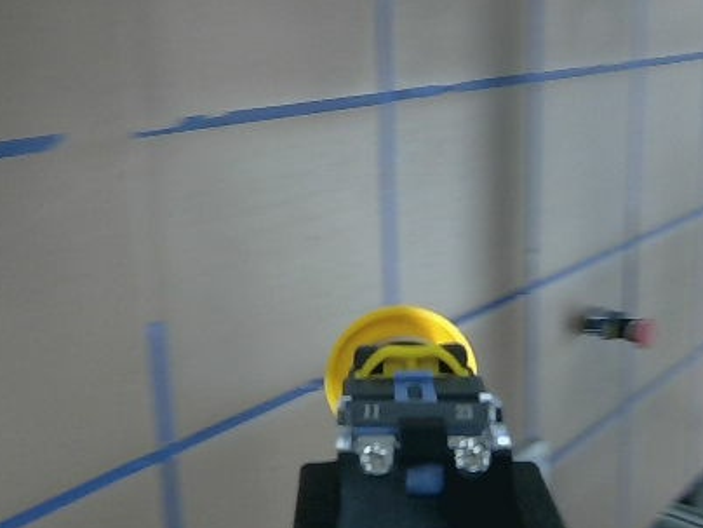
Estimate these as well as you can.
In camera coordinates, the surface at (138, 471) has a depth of 597 mm.
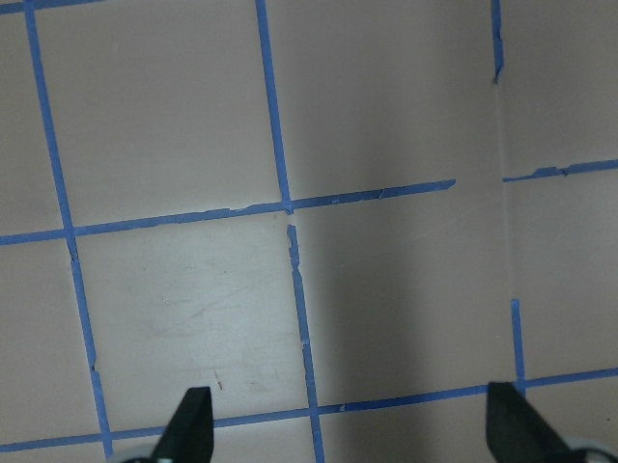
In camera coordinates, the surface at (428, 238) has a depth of 498 mm.
